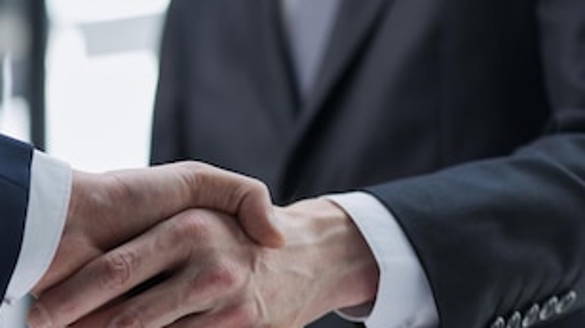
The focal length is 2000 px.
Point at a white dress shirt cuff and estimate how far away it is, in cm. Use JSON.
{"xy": [40, 222], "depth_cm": 111.5}
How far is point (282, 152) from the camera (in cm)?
124.3
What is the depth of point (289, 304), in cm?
113.0
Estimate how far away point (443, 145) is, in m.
1.192
